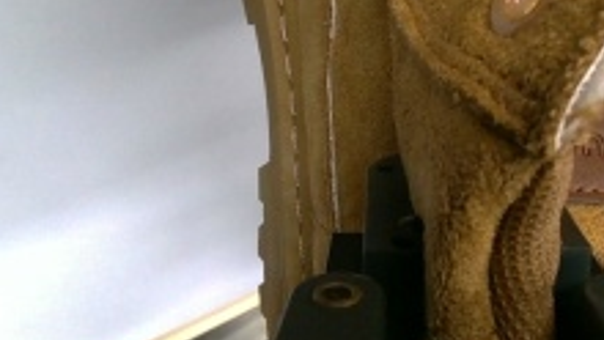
**Question:** Work out how far the point at column 152, row 116 is from the camera's viewpoint. I need it in cm. Tell me briefly.
**Answer:** The camera is 29 cm from the point at column 152, row 116.

**Question:** Along the viewing direction, how far away is the point at column 67, row 26 in cm? Tell me briefly.
**Answer:** I'd estimate 27 cm.

**Question:** Say how far the point at column 168, row 105 is from the point at column 193, row 333. I need it in cm. Tell me briefly.
**Answer:** Estimated: 11 cm.

**Question:** what is distance of the point at column 12, row 207 to the camera
I need it in cm. Tell me briefly.
**Answer:** It's 28 cm away.

**Question:** The point at column 152, row 116 is how far from the point at column 251, row 234 in cm? Tell me briefly.
**Answer:** It comes to 7 cm.

**Question:** Report the depth value at the point at column 102, row 119. I need it in cm. Tell me briefly.
**Answer:** Somewhere near 28 cm.

**Question:** Give me the depth of the point at column 193, row 333. I need it in cm. Tell me briefly.
**Answer:** Maybe 31 cm.

**Question:** Depth reading at the point at column 251, row 234 in cm? Tell me briefly.
**Answer:** 31 cm from the camera.

